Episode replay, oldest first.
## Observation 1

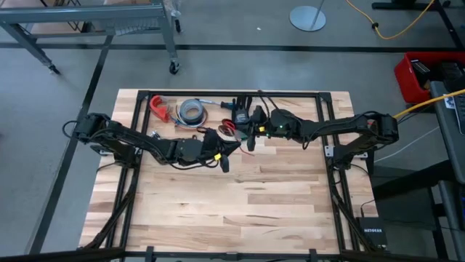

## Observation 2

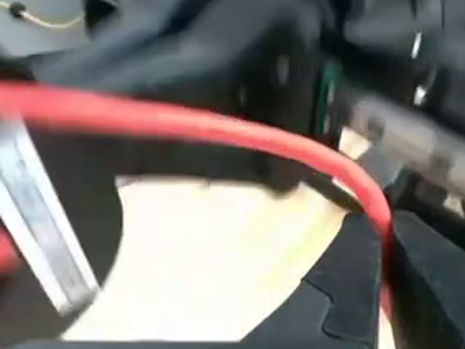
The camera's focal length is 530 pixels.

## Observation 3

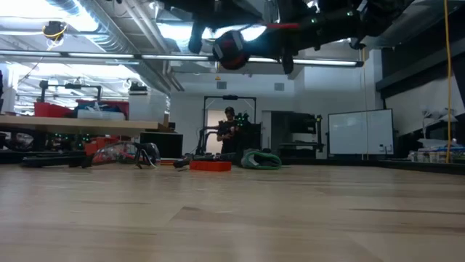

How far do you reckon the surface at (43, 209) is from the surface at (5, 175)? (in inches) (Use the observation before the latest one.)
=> Somewhere around 0.4 inches.
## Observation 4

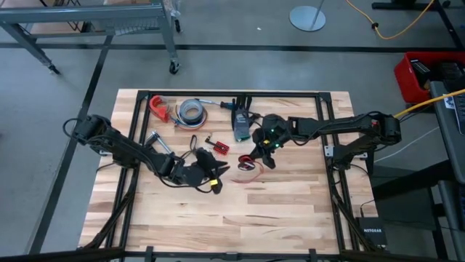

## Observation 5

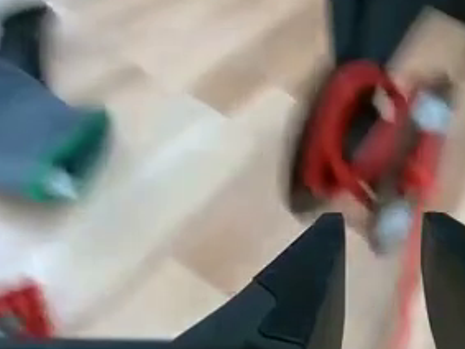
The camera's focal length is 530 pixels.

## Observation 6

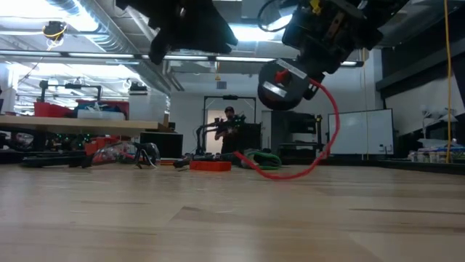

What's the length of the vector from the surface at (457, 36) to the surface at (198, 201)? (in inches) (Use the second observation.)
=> Somewhere around 15.8 inches.
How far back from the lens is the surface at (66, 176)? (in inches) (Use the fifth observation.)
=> It's roughly 12.4 inches from the lens.
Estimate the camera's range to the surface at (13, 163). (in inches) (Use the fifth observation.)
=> Around 11.7 inches.
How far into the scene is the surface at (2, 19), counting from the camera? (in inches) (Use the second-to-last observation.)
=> Around 15.0 inches.
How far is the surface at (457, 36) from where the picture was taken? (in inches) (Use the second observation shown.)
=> 4.5 inches, roughly.
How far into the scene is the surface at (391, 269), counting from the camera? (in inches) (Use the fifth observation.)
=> About 12.1 inches from the camera.
